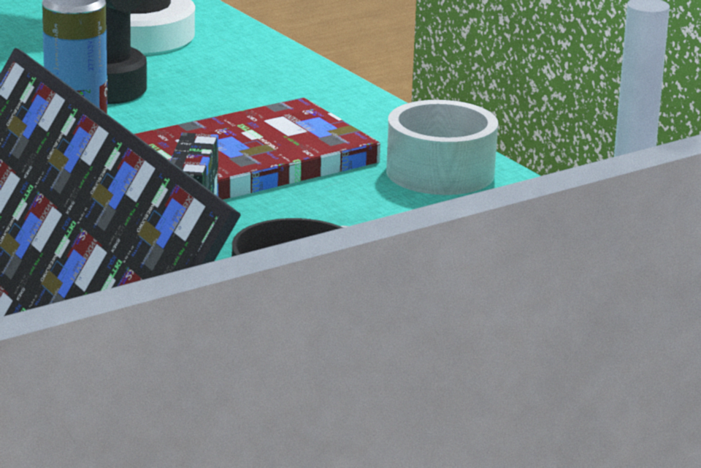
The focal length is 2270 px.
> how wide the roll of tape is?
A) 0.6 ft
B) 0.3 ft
B) 0.3 ft
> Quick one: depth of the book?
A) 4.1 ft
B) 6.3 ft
B) 6.3 ft
